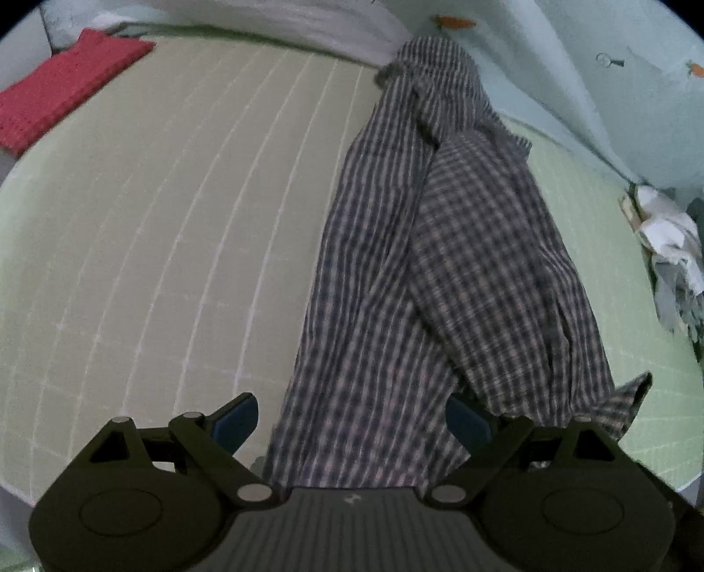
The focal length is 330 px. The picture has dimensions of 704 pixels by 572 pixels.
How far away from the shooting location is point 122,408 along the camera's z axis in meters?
0.188

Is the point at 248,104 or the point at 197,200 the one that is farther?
the point at 248,104

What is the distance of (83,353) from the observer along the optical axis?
190mm

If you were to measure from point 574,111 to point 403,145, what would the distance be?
42.8cm

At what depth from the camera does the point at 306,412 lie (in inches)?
7.88

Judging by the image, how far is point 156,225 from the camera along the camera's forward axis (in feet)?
0.784

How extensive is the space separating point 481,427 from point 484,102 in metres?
0.493

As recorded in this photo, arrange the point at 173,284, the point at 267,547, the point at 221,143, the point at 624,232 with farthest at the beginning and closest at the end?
1. the point at 624,232
2. the point at 221,143
3. the point at 173,284
4. the point at 267,547

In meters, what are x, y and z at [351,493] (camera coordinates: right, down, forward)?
(0.000, 0.036, 0.061)

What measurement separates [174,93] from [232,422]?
1.327ft

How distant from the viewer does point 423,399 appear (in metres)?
0.227

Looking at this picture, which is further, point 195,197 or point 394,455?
point 195,197

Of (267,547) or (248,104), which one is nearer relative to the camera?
(267,547)

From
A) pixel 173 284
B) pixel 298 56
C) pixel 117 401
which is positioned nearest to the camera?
pixel 117 401

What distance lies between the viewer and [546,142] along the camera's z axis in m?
0.485

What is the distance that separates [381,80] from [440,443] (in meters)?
0.455

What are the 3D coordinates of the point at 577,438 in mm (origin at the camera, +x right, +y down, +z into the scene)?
(63, 34, 72)

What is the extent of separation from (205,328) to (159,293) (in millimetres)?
49

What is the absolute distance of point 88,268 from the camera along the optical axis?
8.25 inches

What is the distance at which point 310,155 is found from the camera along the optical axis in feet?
1.004

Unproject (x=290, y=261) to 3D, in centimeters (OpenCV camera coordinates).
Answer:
(-5.0, -4.6, 26.2)

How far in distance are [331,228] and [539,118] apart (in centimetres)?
52.6

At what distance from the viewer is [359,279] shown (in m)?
0.245
